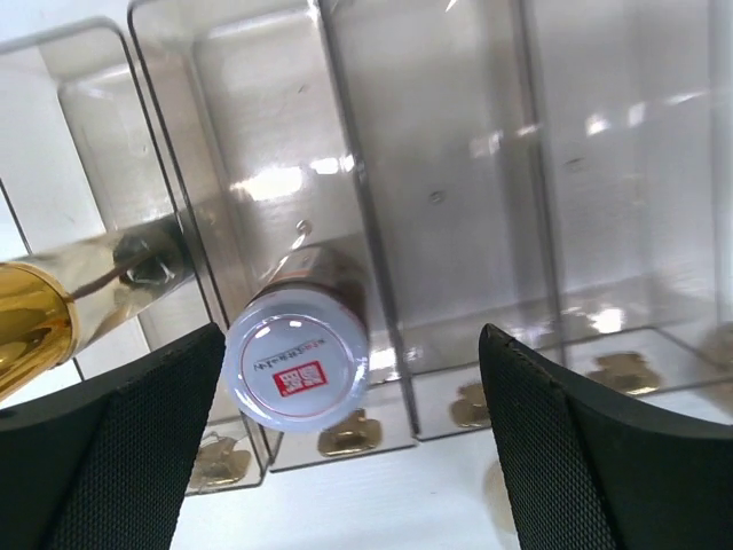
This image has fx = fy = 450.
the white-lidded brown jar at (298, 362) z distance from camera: 18.1 centimeters
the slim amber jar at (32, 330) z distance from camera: 14.2 centimeters
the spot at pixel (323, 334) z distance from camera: 17.8 centimeters
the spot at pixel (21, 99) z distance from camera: 24.9 centimeters
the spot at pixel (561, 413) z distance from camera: 8.4 centimeters
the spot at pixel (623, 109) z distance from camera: 24.7 centimeters
